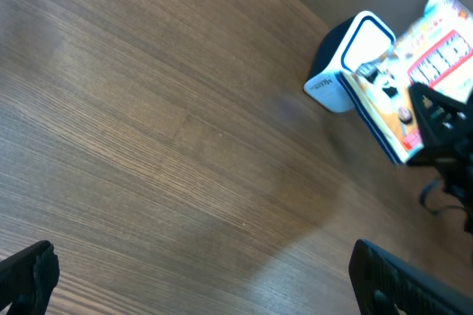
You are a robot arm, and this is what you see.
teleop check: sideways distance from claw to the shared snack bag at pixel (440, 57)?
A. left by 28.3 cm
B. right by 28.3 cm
B.
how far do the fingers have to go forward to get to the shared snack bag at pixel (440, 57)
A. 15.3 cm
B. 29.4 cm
B.
